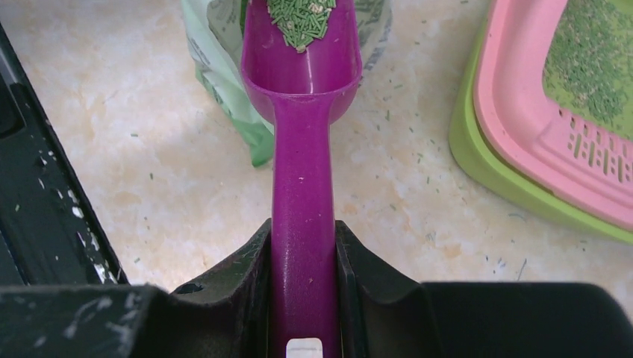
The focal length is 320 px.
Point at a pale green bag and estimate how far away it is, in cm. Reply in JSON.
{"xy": [225, 86], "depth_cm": 25.5}
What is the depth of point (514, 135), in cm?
25.1
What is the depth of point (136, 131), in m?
0.317
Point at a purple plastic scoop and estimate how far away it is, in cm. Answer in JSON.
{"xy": [301, 85], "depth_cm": 17.5}
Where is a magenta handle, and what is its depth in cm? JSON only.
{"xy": [304, 307], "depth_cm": 10.0}
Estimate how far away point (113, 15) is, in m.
0.341
